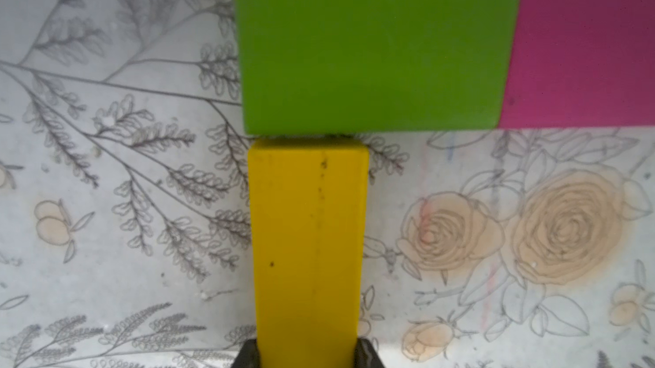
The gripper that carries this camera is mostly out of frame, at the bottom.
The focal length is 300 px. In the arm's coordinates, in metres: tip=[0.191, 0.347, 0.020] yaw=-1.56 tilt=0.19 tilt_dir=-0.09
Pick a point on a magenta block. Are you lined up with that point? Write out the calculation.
Magenta block: at (620, 57)
Going straight down, the gripper lands at: (308, 355)
Error right in the image ≈ 0.072 m
Error up in the image ≈ 0.083 m
Image right, in the arm's axes = (cos(yaw), sin(yaw)) = (cos(-1.56), sin(-1.56)) = (0.011, -1.000)
Image up, in the arm's axes = (-sin(yaw), cos(yaw)) = (1.000, 0.011)
Move = error right · image right + error up · image up = 0.072 · (0.011, -1.000) + 0.083 · (1.000, 0.011) = (0.084, -0.071) m
Target = tip + move = (0.191, 0.347) + (0.084, -0.071) = (0.275, 0.276) m
Distance to move = √(0.084² + (-0.071)²) = 0.110 m
Lined up (within 0.02 m)? 0.110 ≥ 0.02, so no
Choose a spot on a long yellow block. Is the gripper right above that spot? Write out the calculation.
Long yellow block: at (309, 252)
Going straight down, the gripper lands at: (308, 355)
Error right in the image ≈ -0.001 m
Error up in the image ≈ 0.039 m
Image right, in the arm's axes = (cos(yaw), sin(yaw)) = (cos(-1.56), sin(-1.56)) = (0.011, -1.000)
Image up, in the arm's axes = (-sin(yaw), cos(yaw)) = (1.000, 0.011)
Move = error right · image right + error up · image up = -0.001 · (0.011, -1.000) + 0.039 · (1.000, 0.011) = (0.039, 0.001) m
Target = tip + move = (0.191, 0.347) + (0.039, 0.001) = (0.230, 0.348) m
Distance to move = √(0.039² + 0.001²) = 0.039 m
Lined up (within 0.02 m)? 0.039 ≥ 0.02, so no
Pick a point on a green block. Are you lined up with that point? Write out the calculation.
Green block: at (373, 57)
Going straight down, the gripper lands at: (308, 355)
Error right in the image ≈ 0.013 m
Error up in the image ≈ 0.082 m
Image right, in the arm's axes = (cos(yaw), sin(yaw)) = (cos(-1.56), sin(-1.56)) = (0.011, -1.000)
Image up, in the arm's axes = (-sin(yaw), cos(yaw)) = (1.000, 0.011)
Move = error right · image right + error up · image up = 0.013 · (0.011, -1.000) + 0.082 · (1.000, 0.011) = (0.082, -0.012) m
Target = tip + move = (0.191, 0.347) + (0.082, -0.012) = (0.273, 0.335) m
Distance to move = √(0.082² + (-0.012)²) = 0.083 m
Lined up (within 0.02 m)? 0.083 ≥ 0.02, so no
